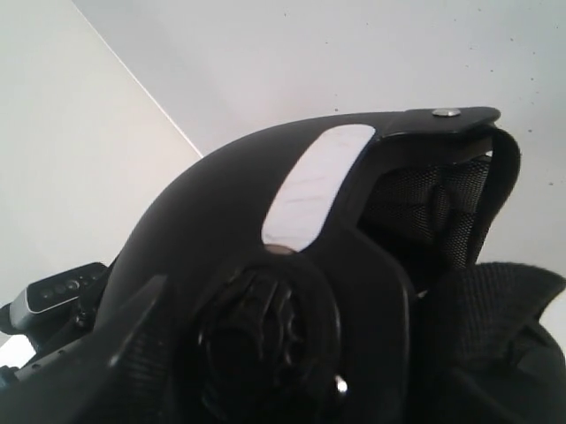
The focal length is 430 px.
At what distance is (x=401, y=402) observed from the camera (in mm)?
66

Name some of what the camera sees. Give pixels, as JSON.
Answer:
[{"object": "round pivot knob", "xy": [265, 340]}, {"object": "pale strip", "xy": [318, 190]}]

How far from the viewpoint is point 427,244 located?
0.609ft

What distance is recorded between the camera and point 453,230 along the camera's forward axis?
18.1 cm

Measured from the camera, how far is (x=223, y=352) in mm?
81

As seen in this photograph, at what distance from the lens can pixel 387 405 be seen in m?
0.07

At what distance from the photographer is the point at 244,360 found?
7.7 centimetres

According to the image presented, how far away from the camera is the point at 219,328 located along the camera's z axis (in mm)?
83

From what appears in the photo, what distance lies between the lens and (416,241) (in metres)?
0.19
